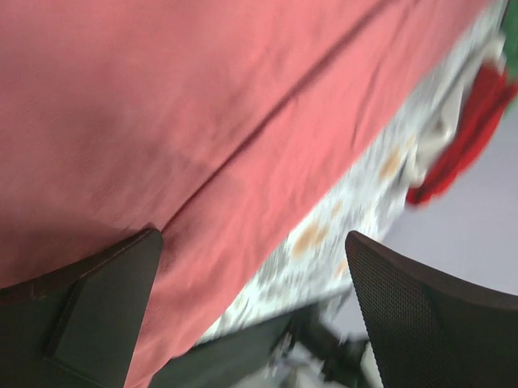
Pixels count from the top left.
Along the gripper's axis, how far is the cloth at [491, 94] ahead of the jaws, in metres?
0.280 m more.

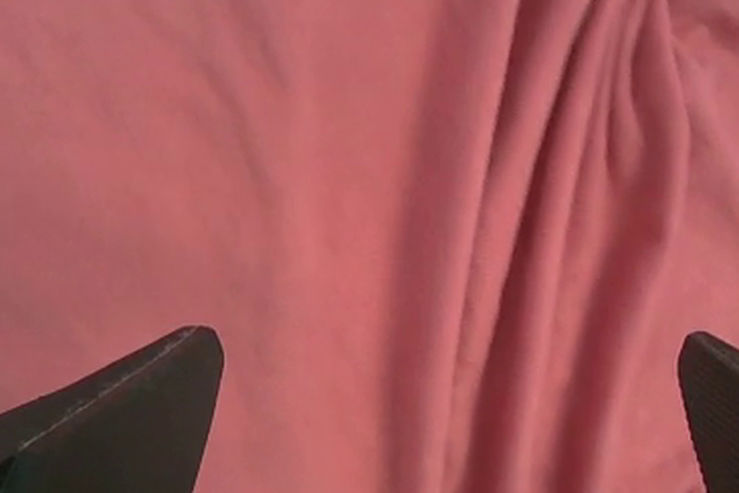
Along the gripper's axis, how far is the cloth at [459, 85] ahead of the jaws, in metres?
0.142 m more.

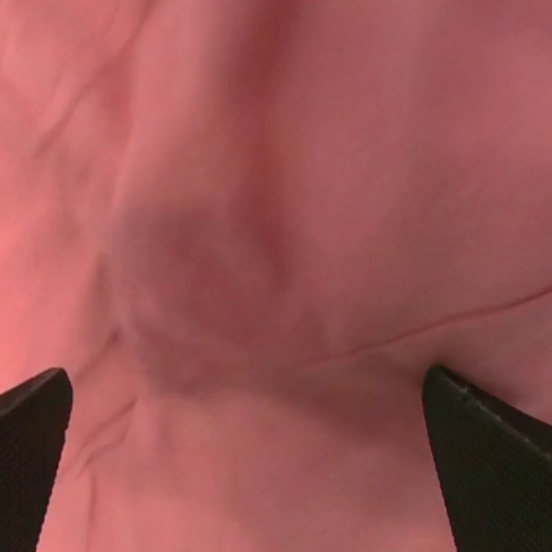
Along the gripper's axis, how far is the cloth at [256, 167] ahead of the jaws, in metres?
0.041 m more.

